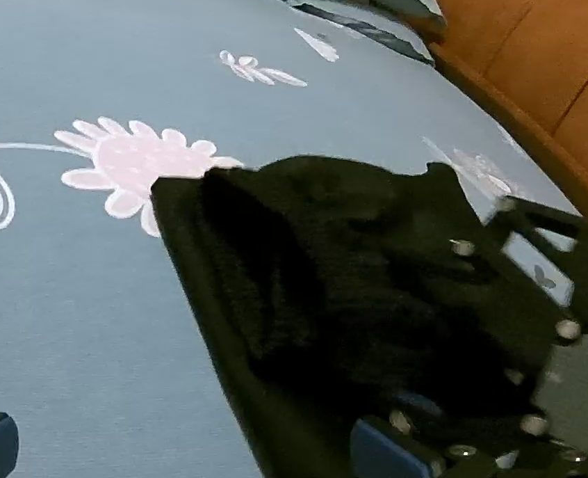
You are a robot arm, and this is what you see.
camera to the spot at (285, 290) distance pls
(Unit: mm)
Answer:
About 246 millimeters.
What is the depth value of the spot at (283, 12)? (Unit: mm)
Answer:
The camera is 981 millimeters from the spot at (283, 12).
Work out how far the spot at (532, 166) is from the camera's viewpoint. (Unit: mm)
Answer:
Looks like 978 millimeters.
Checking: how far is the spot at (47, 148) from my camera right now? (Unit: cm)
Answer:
Somewhere near 30.2 centimeters.
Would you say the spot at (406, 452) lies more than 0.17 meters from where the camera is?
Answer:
No.
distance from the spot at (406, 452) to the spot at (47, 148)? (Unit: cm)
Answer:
Close to 28.5 centimeters.
